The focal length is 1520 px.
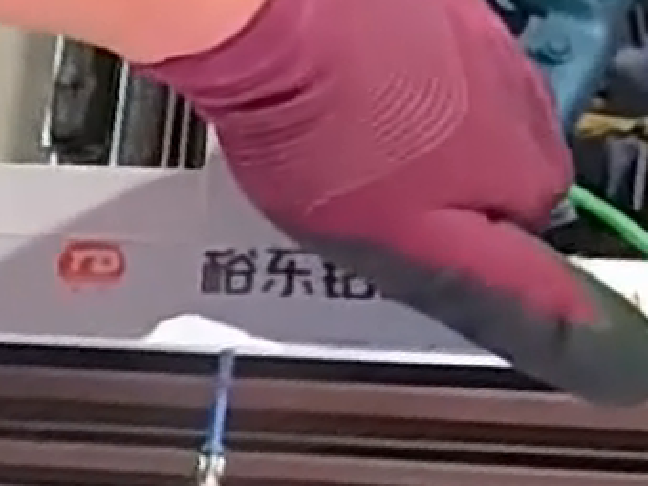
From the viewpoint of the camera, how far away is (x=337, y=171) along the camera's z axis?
1.187 feet

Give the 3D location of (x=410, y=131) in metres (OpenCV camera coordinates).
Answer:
(0.020, -0.026, 0.357)

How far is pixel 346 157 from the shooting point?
360 mm

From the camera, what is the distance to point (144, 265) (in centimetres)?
39.0

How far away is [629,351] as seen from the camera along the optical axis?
0.360 meters

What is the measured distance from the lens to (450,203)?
363 millimetres

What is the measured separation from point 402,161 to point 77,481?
198 mm

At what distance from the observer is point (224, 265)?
388 mm

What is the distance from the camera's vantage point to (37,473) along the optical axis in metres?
0.497

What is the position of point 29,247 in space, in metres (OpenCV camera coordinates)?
(-0.077, 0.001, 0.391)

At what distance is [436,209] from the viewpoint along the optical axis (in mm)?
362

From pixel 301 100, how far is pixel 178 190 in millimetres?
57

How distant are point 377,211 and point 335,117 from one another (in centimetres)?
2.5

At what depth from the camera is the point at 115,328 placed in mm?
383

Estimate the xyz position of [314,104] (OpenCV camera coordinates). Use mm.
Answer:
(-2, -33, 358)
